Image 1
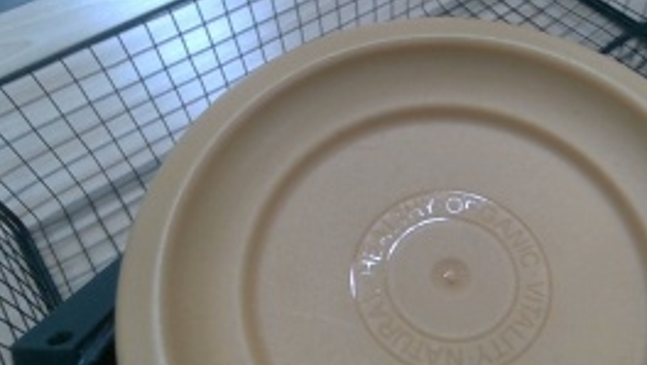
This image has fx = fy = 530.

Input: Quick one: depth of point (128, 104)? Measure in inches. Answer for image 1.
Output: About 12.9 inches
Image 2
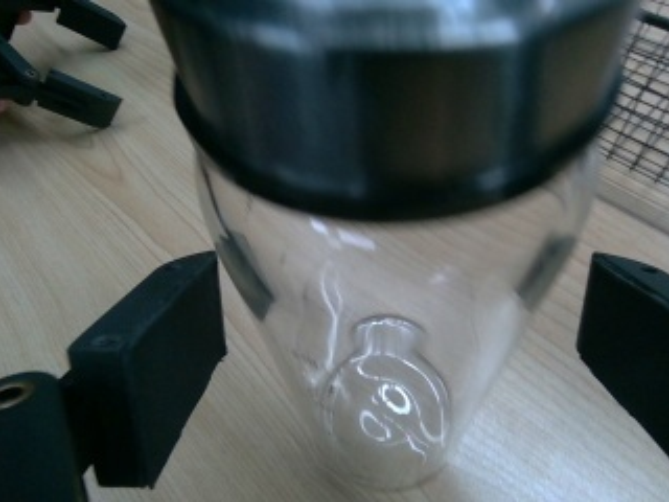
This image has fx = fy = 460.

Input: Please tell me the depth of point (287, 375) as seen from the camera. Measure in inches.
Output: About 7.4 inches
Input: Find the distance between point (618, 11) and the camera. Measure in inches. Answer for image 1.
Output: About 13.2 inches
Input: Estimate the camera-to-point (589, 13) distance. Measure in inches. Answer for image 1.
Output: About 13.5 inches
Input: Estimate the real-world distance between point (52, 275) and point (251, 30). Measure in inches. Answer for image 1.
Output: About 7.5 inches
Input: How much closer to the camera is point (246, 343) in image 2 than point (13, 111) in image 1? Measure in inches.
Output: 5.2 inches
